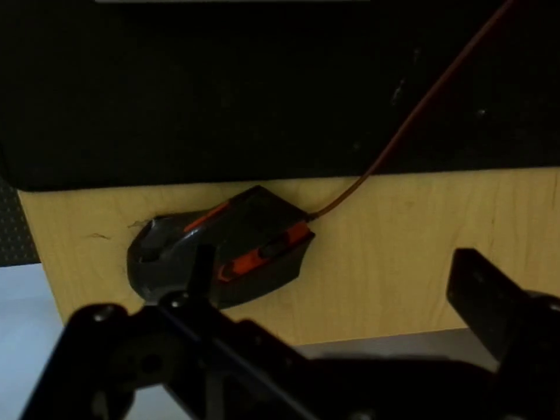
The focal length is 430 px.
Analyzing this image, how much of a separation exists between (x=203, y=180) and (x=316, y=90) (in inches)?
3.26

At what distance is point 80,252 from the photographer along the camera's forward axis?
0.881 ft

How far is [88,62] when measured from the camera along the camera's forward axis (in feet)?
0.721

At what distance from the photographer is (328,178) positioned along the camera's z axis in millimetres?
262

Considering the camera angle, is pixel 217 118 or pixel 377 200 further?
pixel 377 200

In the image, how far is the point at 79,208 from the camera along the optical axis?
0.840 ft

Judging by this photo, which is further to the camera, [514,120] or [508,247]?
[508,247]

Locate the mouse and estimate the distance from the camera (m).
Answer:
(259,227), 0.246 m

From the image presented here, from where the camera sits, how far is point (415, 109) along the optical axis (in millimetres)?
247

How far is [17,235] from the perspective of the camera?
1119 mm

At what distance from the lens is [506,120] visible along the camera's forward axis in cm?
25.4

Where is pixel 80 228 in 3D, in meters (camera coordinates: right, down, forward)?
(-0.125, 0.012, 0.262)

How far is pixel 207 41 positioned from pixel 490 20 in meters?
0.149

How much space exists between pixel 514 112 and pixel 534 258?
0.108 m

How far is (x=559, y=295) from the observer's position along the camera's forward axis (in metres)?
0.314

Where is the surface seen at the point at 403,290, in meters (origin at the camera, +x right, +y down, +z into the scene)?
(0.086, 0.056, 0.304)

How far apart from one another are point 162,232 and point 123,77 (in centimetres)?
8.9

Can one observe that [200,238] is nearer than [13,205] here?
Yes
